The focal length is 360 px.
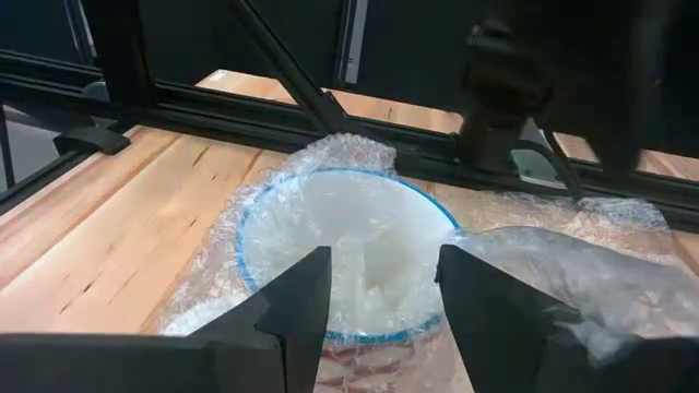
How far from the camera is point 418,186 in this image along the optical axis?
349 mm

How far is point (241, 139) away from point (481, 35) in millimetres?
238

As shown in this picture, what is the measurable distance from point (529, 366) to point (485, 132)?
0.30m

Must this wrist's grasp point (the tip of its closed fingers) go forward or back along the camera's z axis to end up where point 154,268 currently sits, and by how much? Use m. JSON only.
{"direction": "forward", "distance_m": 0.127}

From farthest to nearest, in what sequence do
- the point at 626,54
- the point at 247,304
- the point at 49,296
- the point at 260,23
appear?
the point at 260,23 > the point at 49,296 > the point at 626,54 > the point at 247,304

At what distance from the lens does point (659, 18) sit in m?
0.12

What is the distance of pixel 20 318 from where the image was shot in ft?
0.65

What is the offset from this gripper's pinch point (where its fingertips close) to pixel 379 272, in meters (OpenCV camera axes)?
(-0.001, 0.009, 0.026)

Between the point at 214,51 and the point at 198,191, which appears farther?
the point at 214,51

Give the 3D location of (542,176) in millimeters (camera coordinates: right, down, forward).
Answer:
(191, -24, 360)

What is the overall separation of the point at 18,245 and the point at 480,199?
1.196 ft

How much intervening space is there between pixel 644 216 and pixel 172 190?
44.8 cm

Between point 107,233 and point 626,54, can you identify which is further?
point 107,233

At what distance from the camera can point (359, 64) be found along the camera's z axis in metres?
1.12

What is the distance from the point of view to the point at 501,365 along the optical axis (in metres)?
0.07

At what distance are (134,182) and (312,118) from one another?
0.17 metres

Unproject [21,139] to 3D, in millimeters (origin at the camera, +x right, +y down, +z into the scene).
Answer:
(-305, -56, 326)

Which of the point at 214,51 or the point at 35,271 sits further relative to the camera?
the point at 214,51

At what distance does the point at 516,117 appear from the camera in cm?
31.6

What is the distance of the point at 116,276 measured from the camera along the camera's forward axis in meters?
0.23

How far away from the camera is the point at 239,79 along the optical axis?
491mm

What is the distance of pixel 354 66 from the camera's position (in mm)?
1125

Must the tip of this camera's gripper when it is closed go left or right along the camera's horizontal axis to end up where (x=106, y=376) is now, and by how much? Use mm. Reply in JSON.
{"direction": "left", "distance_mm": 36}

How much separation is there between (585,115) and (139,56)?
1.194 ft

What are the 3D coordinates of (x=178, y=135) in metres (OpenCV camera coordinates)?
(-0.176, -0.065, 0.359)

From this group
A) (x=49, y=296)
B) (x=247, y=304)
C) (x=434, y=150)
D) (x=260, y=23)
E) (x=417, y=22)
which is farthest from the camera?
(x=417, y=22)

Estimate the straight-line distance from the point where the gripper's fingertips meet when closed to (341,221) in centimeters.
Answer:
3.9
